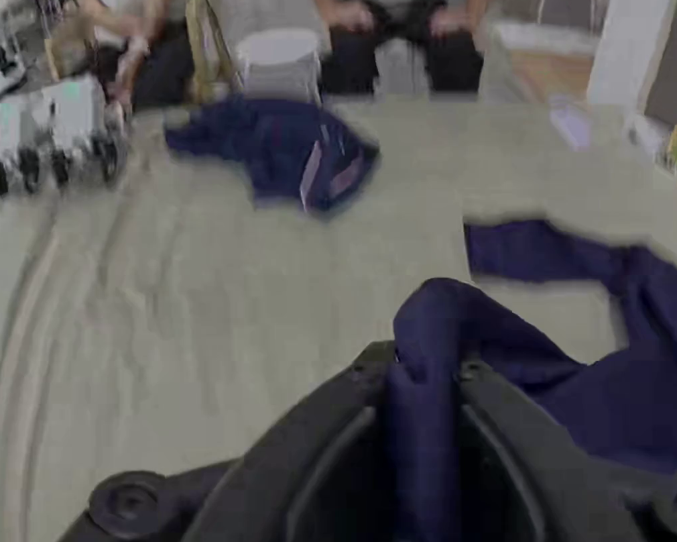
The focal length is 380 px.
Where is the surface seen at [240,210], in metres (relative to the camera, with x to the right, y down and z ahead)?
(-0.153, -0.088, 0.583)

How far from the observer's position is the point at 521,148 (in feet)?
2.10

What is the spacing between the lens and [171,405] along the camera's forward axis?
0.40m

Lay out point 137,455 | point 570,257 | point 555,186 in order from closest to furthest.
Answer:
point 137,455, point 570,257, point 555,186

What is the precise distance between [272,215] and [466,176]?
0.32 m

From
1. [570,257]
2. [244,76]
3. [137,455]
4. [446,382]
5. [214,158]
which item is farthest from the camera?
[244,76]

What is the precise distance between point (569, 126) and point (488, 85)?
1503mm

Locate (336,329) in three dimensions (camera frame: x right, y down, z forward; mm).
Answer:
(-4, 68, 446)

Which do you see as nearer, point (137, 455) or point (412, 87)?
point (137, 455)

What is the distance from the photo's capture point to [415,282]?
18.75 inches

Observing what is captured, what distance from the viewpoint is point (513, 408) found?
79 millimetres

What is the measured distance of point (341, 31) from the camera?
92.3 centimetres

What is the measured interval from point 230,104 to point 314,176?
270mm

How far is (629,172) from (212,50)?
126.1 centimetres

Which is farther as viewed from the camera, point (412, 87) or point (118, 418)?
point (412, 87)

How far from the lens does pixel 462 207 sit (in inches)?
21.74

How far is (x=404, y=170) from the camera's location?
2.030 ft

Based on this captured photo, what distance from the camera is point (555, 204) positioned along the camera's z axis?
538 millimetres

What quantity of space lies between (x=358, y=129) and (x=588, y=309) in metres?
0.53

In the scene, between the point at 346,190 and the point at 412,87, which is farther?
the point at 412,87

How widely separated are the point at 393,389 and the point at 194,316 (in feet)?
1.38

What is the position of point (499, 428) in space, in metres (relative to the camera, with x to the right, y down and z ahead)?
(0.032, 0.035, 0.074)

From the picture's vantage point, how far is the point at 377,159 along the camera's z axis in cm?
64.1
